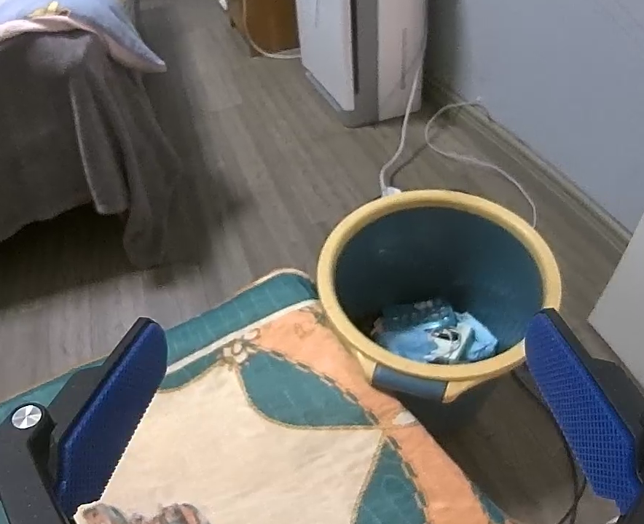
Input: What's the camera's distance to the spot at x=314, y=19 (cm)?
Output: approximately 109.1 cm
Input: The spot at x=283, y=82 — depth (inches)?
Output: approximately 53.9 in
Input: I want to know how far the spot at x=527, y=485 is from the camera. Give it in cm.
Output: approximately 52.3 cm
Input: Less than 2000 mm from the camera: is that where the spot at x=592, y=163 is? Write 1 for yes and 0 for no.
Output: 1
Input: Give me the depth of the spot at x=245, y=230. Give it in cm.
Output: approximately 91.2 cm
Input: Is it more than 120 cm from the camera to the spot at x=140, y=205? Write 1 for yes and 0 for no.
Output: 0
